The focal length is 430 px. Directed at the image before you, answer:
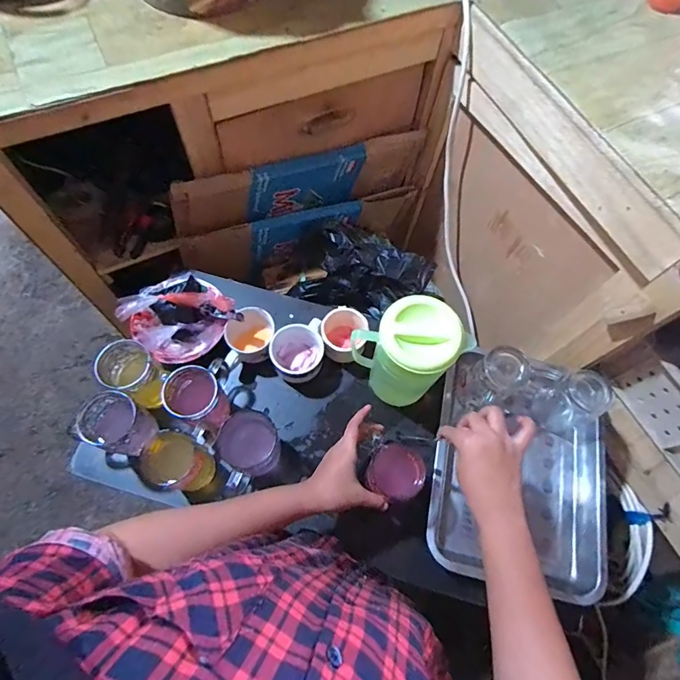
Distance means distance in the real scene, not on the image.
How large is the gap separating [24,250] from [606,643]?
2408mm

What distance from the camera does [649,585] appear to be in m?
1.090

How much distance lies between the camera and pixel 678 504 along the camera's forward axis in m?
0.716

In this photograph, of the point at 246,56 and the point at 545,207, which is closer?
the point at 246,56

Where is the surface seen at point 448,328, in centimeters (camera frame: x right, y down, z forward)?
(14.0, -1.4, 54.9)

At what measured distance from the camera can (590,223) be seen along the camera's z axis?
647mm

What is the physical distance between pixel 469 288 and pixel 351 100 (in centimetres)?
47.8

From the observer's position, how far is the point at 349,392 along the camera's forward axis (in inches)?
29.06

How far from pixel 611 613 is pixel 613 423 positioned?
670 mm

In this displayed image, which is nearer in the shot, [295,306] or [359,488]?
[359,488]

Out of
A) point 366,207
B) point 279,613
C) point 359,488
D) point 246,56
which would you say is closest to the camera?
point 279,613

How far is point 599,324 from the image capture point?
686 mm

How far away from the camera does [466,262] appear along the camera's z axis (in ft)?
3.214

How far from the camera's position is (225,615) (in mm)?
248

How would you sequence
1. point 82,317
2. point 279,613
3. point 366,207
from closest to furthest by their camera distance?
1. point 279,613
2. point 366,207
3. point 82,317

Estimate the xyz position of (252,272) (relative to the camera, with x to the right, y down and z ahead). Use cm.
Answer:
(-19.4, -14.9, 93.9)

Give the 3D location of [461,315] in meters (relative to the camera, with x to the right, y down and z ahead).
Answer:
(0.298, -0.061, 1.044)

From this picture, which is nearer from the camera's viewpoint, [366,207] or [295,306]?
[295,306]

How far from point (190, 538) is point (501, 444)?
1.153 feet

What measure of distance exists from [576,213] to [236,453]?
24.91 inches

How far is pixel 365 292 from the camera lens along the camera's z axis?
84.8cm

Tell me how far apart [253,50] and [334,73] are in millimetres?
143

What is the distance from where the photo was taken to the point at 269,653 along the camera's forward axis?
0.237m
